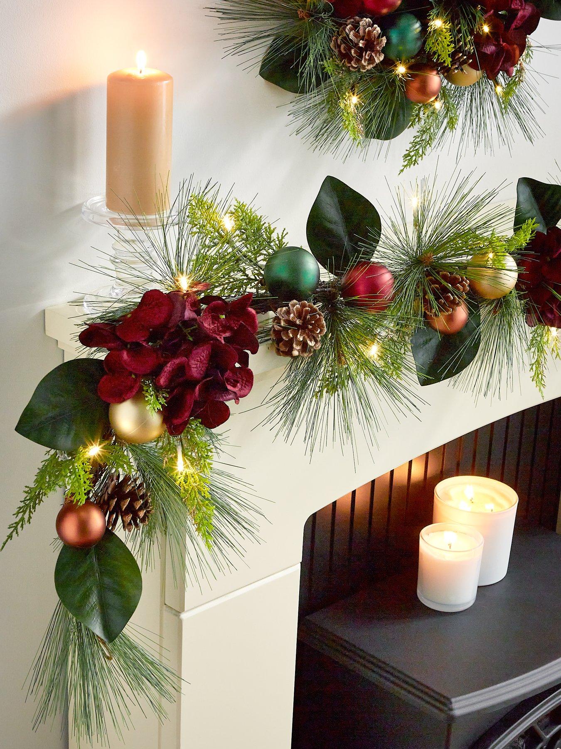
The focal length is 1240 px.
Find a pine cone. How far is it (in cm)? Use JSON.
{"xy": [125, 502], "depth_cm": 125.0}
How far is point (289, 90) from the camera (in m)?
1.52
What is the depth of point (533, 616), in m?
1.95
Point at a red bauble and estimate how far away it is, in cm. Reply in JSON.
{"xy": [368, 286], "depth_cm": 138.0}
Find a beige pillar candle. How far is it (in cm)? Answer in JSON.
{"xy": [138, 136], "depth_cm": 129.3}
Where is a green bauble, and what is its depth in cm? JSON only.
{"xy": [291, 274], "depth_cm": 132.2}
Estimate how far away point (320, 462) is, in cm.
163.4
